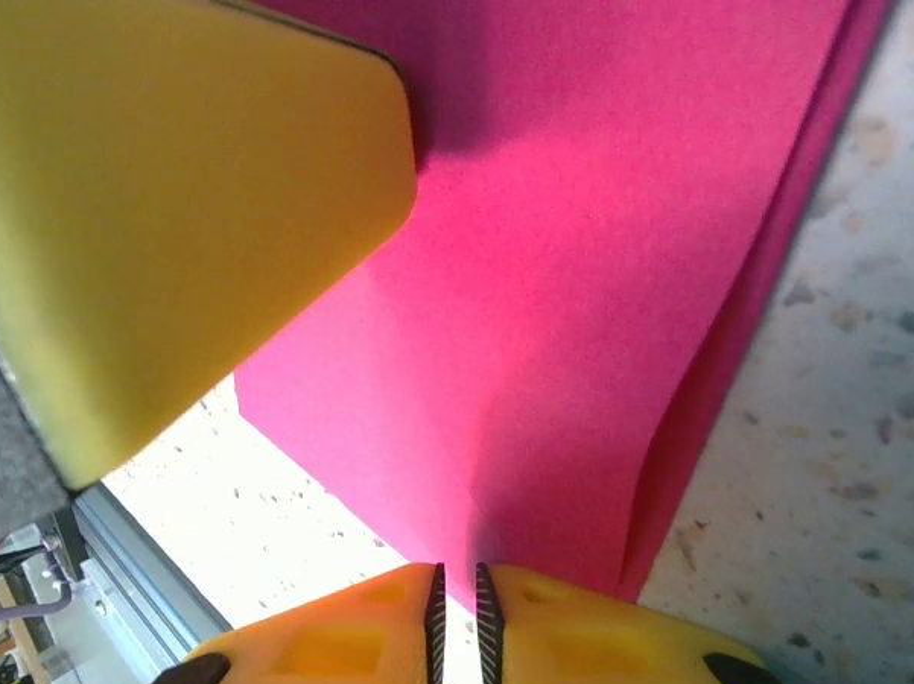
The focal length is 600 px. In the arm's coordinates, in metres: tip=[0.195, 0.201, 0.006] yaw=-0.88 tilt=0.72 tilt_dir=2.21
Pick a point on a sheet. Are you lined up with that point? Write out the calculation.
Sheet: pixel (606, 228)
Where the gripper would land if lowered straight down: (477, 580)
Gap right in the image ≈ 0.017 m
Gap up in the image ≈ 0.058 m
Image right, in the arm's axes = (cos(yaw), sin(yaw)) = (cos(-0.88), sin(-0.88)) = (0.637, -0.771)
Image up, in the arm's axes = (-sin(yaw), cos(yaw)) = (0.771, 0.637)
Move = gap right * image right + gap up * image up = 0.017 * (0.637, -0.771) + 0.058 * (0.771, 0.637) = (0.056, 0.024) m
New position = tip + move = (0.195, 0.201) + (0.056, 0.024) = (0.251, 0.225) m
Distance to move = sqrt(0.056^2 + 0.024^2) = 0.061 m
Lined up (within 0.02 m)? 0.061 >= 0.02, so no
